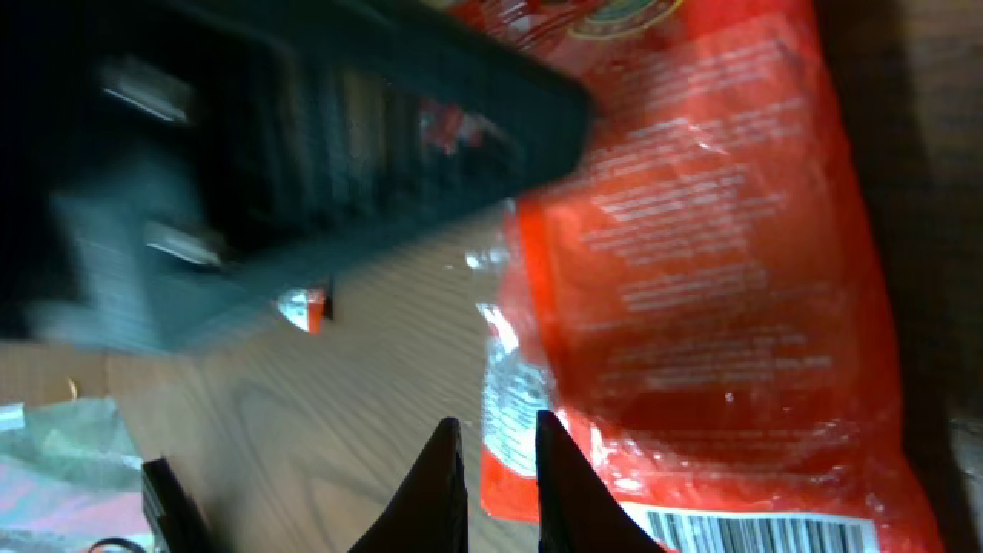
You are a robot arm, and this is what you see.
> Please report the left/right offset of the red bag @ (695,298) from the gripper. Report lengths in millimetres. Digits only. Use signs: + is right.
+40
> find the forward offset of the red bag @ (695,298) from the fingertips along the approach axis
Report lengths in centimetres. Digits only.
1.3
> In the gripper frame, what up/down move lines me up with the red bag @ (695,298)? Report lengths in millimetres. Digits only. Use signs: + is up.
+27
